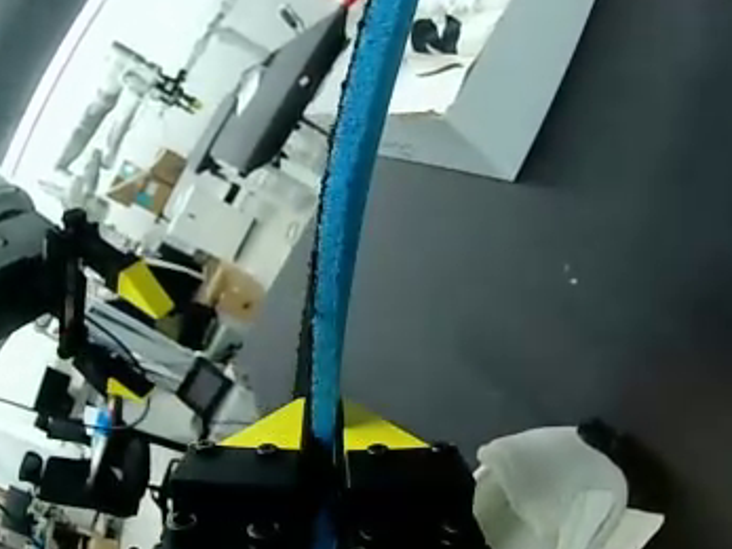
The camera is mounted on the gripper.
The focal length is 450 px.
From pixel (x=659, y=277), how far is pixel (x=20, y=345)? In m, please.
around 5.09 m
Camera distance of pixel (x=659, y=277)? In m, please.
around 0.24 m
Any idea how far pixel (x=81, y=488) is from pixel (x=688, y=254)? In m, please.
around 3.02 m
